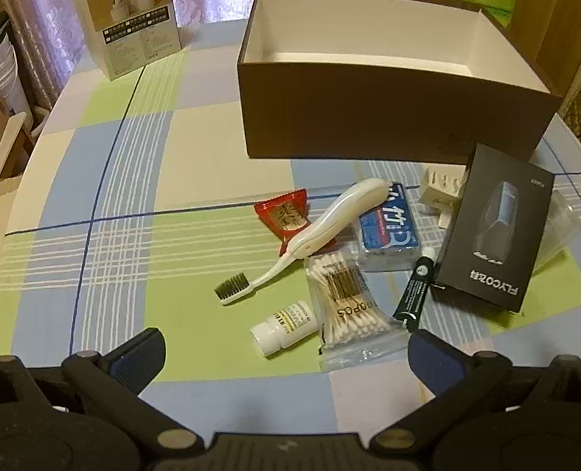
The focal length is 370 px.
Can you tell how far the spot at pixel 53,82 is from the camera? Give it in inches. 51.0 in
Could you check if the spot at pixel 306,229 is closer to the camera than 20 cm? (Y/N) N
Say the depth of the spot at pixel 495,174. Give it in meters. 0.276 m
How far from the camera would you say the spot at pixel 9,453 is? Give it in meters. 0.043 m
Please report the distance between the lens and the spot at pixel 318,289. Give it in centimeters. 29.5 cm
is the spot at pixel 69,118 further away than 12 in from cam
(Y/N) Y
